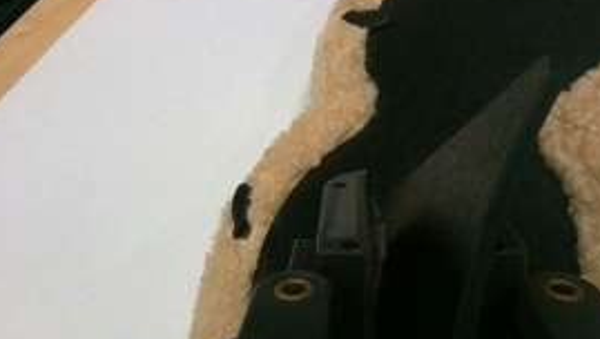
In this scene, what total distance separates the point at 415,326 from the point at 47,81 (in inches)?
10.82

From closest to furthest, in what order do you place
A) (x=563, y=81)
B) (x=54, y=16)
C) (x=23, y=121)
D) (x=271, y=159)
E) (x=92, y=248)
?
1. (x=563, y=81)
2. (x=271, y=159)
3. (x=92, y=248)
4. (x=23, y=121)
5. (x=54, y=16)

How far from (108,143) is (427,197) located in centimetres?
19.9

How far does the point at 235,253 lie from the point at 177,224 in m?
0.073

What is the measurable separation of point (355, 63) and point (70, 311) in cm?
15.0

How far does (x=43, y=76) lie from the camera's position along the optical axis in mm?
292

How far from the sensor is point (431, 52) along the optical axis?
0.150 m

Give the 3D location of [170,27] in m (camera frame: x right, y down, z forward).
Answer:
(-0.067, -0.075, 0.270)

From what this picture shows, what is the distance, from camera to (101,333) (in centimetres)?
19.3

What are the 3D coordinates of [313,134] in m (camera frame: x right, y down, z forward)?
(0.005, -0.011, 0.151)

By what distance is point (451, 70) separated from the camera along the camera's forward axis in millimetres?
140

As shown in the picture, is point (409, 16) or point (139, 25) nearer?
point (409, 16)

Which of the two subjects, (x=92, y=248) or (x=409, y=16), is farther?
(x=92, y=248)

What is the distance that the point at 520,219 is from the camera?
100 millimetres

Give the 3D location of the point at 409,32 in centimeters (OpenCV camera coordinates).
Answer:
(3.7, -4.6, 16.1)

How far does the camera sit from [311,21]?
233mm

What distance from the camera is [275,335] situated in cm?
6.3

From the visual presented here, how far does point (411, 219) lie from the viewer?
0.083m

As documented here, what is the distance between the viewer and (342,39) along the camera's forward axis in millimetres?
172

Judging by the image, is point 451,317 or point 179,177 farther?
point 179,177

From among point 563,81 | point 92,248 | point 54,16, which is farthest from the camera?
point 54,16

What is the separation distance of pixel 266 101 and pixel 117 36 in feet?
0.382

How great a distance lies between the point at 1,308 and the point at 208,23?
163 millimetres
